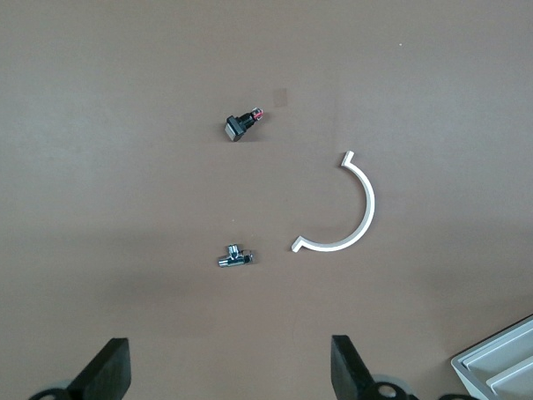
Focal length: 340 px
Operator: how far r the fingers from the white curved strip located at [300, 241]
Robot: 43.4 cm
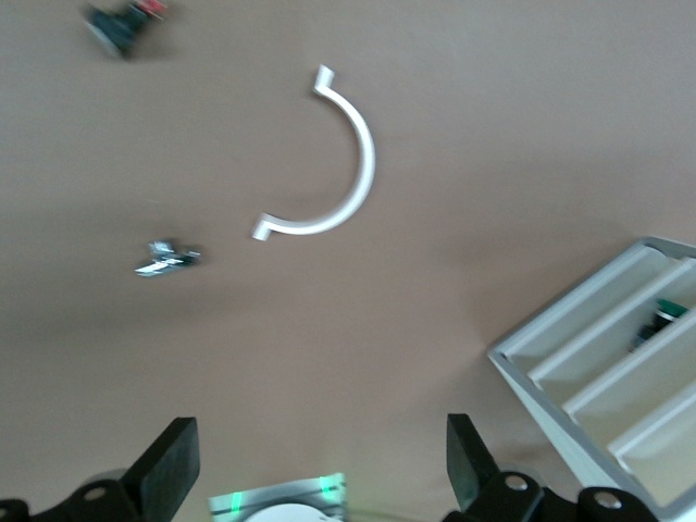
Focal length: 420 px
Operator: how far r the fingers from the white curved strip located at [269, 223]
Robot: 33.1 cm
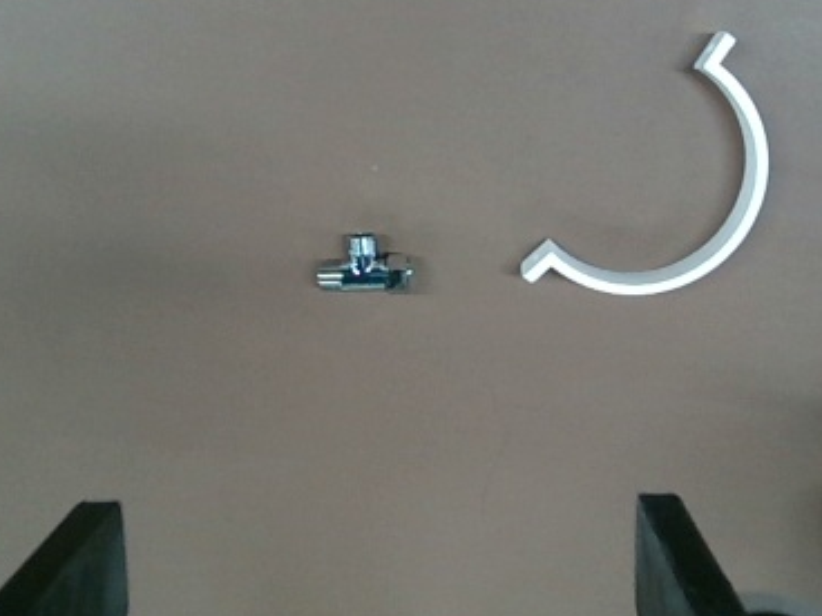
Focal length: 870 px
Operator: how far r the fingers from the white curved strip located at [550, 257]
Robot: 38.8 cm
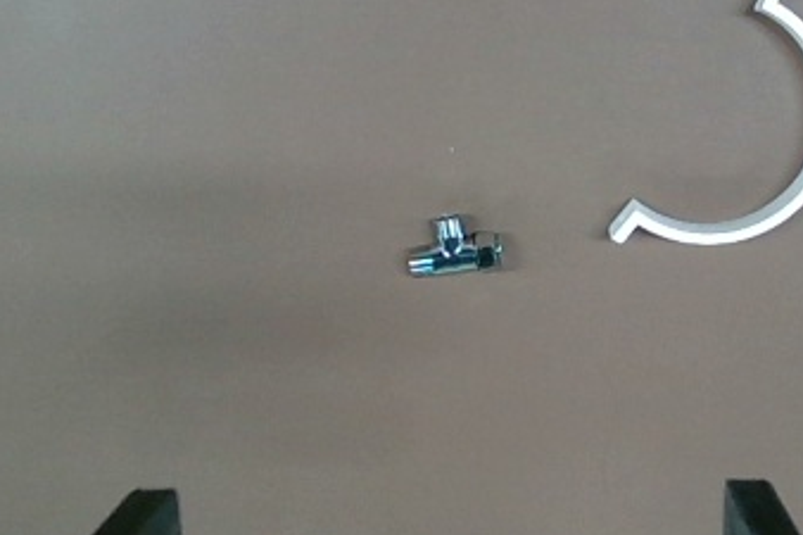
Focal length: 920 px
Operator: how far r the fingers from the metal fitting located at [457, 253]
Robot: 42.6 cm
